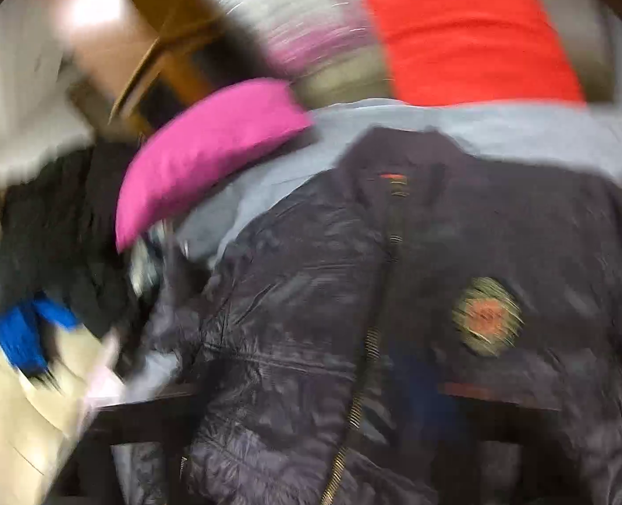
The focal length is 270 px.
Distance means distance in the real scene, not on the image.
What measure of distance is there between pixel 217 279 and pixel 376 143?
0.799ft

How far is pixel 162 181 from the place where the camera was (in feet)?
1.173

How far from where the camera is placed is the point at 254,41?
0.593 metres

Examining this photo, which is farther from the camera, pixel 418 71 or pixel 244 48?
pixel 244 48

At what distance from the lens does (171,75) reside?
1.741ft

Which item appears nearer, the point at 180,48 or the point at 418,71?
the point at 418,71

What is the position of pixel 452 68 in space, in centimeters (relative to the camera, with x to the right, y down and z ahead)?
(25.0, -33.0, 35.8)

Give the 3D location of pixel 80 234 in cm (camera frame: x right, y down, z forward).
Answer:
(-47.3, -4.0, 41.5)

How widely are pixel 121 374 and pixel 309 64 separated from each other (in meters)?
0.854

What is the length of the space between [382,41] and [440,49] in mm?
137

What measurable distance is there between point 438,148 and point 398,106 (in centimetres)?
14.8

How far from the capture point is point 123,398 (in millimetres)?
325

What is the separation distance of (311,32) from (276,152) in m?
0.456

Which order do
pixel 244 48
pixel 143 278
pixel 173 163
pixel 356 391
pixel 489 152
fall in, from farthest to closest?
pixel 244 48
pixel 143 278
pixel 173 163
pixel 489 152
pixel 356 391

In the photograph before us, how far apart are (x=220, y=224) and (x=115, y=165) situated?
12.89 inches

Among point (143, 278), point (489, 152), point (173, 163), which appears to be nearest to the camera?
point (489, 152)

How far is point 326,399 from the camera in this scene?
0.171m

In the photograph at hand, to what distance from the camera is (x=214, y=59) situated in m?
0.599

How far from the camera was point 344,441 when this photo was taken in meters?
0.150

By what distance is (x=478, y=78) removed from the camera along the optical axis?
33.4cm

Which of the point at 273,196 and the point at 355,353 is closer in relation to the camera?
the point at 355,353

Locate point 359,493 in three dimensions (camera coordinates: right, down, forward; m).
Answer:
(0.031, 0.150, 0.119)

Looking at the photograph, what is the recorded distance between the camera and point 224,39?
1.946 feet
